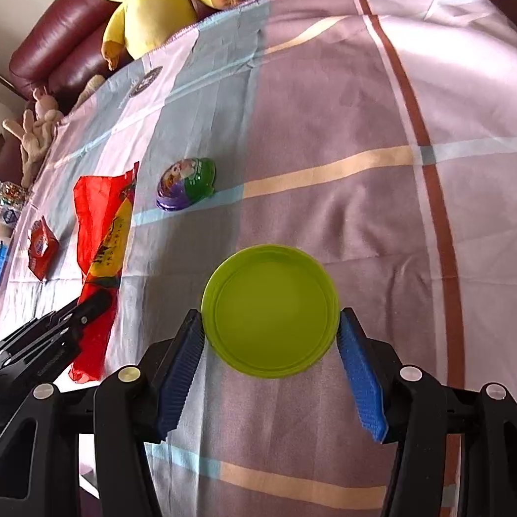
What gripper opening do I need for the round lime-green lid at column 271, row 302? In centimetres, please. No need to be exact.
Roughly 5 cm

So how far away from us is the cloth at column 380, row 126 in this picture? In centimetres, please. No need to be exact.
Roughly 20 cm

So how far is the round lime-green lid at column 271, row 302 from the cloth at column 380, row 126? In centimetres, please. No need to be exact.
Roughly 16 cm

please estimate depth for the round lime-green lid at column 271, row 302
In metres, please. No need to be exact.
Roughly 0.12 m

